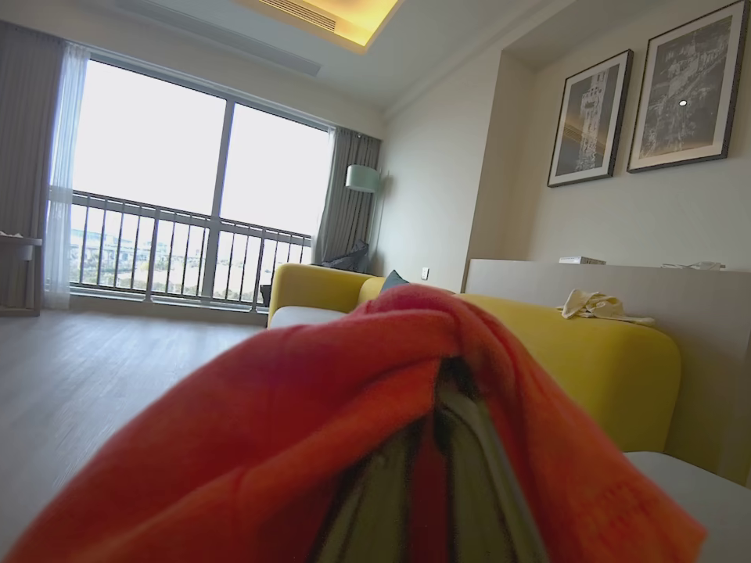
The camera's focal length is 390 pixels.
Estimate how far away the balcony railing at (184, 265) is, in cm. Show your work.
Real size: about 71.1 cm
Endpoints: (178, 298), (194, 212)
Size in the image = sqrt((194 - 178)^2 + (298 - 212)^2) = 87 px
Depth = focal length * real size / size in the image = 390 * 71.1 / 87 = 318.7 cm
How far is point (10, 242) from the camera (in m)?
2.185
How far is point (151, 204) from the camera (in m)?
3.004
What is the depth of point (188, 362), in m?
2.059
